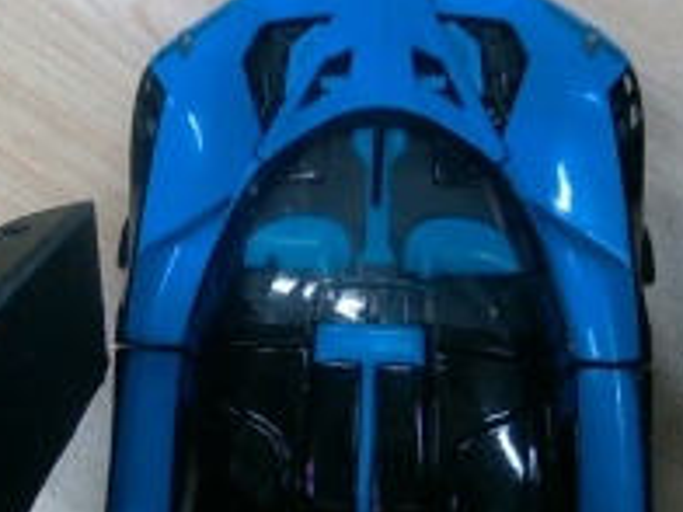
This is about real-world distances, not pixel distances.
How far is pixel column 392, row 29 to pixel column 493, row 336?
4.5 cm.
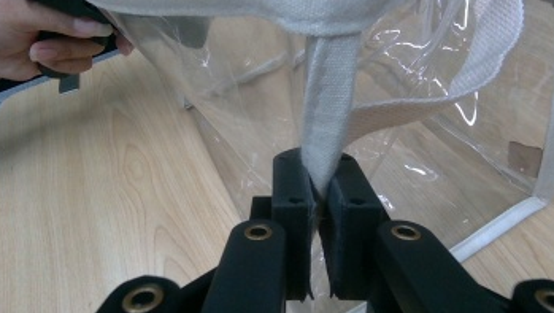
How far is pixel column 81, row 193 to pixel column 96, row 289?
9.3 cm.
